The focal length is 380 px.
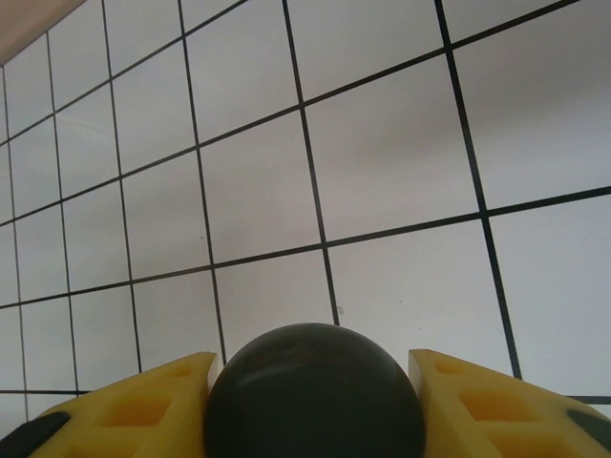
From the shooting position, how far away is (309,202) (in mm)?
261

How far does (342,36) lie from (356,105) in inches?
1.97

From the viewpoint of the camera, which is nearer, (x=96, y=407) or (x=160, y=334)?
(x=96, y=407)

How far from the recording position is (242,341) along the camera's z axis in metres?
0.284

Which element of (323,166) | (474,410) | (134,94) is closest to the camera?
(474,410)

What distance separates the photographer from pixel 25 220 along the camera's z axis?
437 mm

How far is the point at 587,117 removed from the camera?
0.188 metres

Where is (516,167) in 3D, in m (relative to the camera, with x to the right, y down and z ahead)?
(0.114, -0.035, 0.202)

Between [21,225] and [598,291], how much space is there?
21.49 inches

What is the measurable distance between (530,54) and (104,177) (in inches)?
14.29

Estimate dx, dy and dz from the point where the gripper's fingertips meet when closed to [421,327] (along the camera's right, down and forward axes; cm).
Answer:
(6.7, 2.2, 13.0)

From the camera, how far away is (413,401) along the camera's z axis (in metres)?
0.083

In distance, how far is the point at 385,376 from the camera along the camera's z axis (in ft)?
0.266

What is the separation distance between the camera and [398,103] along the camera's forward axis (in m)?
0.234

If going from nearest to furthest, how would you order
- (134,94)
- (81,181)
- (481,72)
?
(481,72) < (134,94) < (81,181)

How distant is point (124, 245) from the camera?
0.352 metres

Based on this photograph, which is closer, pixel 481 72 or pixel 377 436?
pixel 377 436

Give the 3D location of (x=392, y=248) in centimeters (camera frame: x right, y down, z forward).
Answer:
(5.4, 1.0, 23.3)

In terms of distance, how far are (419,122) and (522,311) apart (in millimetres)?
121

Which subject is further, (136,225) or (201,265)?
(136,225)

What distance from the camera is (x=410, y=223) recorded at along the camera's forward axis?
0.228 metres

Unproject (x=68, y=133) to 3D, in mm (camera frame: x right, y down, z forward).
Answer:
(-254, -107, 401)

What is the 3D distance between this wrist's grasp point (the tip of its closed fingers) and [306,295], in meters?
0.167

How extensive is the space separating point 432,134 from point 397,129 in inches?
0.86

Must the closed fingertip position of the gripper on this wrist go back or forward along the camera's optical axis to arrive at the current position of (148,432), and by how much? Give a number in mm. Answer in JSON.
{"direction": "back", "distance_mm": 35}

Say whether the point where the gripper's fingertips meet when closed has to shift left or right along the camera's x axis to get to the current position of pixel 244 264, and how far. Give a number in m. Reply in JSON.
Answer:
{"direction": "left", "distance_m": 0.048}

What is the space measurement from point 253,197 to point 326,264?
0.077m
